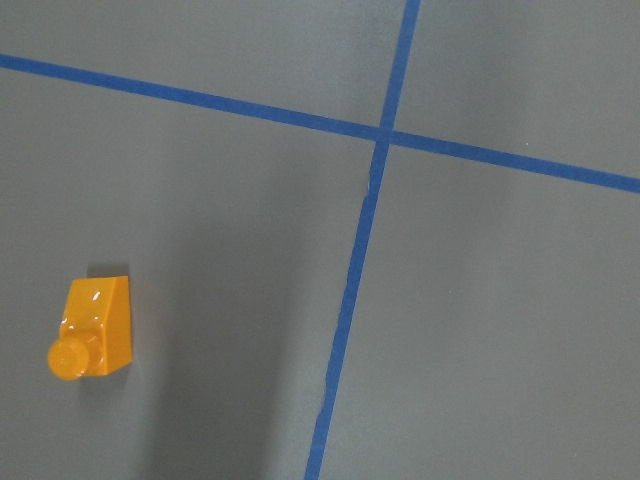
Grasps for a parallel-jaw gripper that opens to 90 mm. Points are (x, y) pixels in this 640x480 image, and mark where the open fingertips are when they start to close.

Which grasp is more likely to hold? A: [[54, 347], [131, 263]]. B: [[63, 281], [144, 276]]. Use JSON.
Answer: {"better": "B", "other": "slips"}

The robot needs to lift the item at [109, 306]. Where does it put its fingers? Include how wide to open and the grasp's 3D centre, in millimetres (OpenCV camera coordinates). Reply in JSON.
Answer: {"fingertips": [[38, 329], [147, 327]], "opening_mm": 75, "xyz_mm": [-155, 61, 313]}

